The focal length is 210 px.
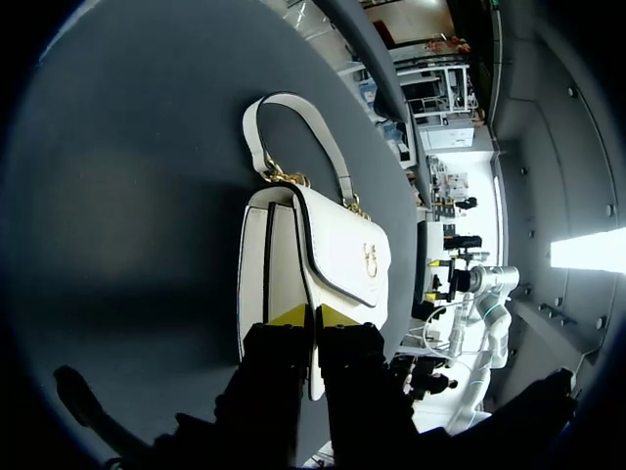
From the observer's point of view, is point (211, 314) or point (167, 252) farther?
point (211, 314)

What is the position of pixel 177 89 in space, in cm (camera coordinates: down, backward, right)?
(-9.8, -9.3, -9.3)

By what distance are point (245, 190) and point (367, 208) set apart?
0.822 feet

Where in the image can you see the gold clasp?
(371, 260)

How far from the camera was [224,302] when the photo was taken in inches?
5.19

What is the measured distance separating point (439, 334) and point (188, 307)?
16.939 ft

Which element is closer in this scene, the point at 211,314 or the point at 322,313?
the point at 322,313

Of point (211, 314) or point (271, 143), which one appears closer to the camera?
point (211, 314)

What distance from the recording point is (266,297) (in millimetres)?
120

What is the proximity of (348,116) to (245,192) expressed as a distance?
0.257 metres

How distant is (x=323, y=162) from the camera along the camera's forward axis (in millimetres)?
240

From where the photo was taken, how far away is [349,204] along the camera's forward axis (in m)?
0.278

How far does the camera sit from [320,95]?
0.239 meters

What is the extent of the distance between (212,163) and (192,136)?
0.081 feet

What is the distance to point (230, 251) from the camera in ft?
0.455

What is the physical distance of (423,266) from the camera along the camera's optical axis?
5.090 ft

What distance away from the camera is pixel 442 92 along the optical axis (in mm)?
2606

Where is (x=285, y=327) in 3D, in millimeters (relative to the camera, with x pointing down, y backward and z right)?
(41, -83, -12)
